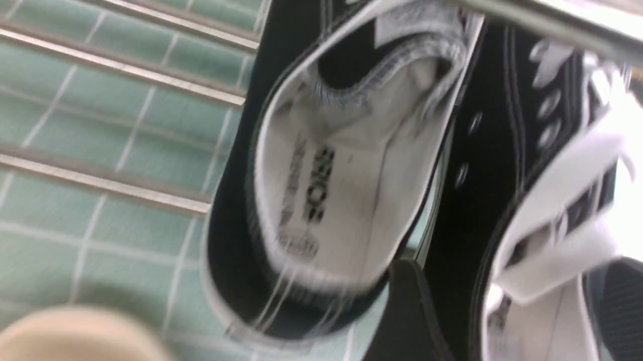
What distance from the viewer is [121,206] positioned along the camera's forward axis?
247 millimetres

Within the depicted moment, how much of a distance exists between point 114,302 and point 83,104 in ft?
0.382

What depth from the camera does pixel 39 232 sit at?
0.231 metres

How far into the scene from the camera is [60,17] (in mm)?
283

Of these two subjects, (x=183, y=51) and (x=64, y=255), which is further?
(x=183, y=51)

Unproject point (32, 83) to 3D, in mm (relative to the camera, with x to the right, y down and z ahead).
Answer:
(-166, -58, 262)

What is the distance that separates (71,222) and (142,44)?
121 millimetres

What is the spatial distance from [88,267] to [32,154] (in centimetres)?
7.2

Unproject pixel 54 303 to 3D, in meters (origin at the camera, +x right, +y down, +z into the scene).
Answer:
(-0.129, 0.058, 0.221)

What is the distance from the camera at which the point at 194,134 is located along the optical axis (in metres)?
0.273

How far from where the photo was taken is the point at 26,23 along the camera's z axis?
0.276 metres

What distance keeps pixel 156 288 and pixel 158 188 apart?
2.19 inches

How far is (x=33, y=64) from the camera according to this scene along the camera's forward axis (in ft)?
0.874

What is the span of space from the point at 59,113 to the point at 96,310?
0.119 metres

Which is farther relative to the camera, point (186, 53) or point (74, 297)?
point (186, 53)

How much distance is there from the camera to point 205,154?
270 millimetres

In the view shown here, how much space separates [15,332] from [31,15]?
19.3 centimetres

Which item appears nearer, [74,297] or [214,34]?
[74,297]

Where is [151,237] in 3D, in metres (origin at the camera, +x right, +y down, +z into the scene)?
(-0.091, 0.029, 0.245)

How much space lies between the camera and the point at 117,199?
248mm

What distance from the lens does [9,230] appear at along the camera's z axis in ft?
0.750
